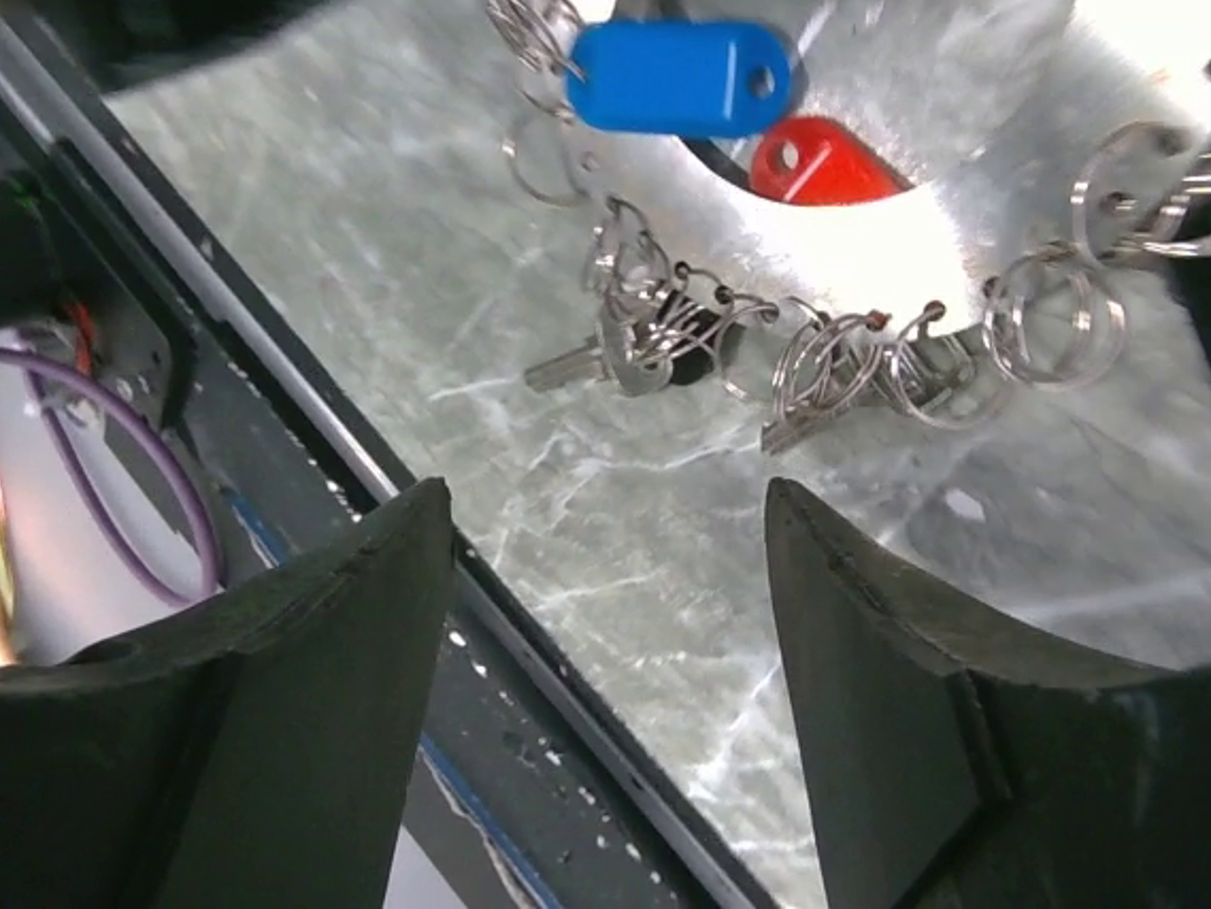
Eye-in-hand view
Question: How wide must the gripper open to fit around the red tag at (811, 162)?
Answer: Roughly 16 millimeters

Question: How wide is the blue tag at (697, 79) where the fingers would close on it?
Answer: Roughly 21 millimeters

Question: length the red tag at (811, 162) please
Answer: Roughly 26 millimeters

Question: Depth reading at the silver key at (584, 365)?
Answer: Roughly 219 millimeters

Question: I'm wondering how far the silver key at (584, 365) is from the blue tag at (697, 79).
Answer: Roughly 81 millimeters

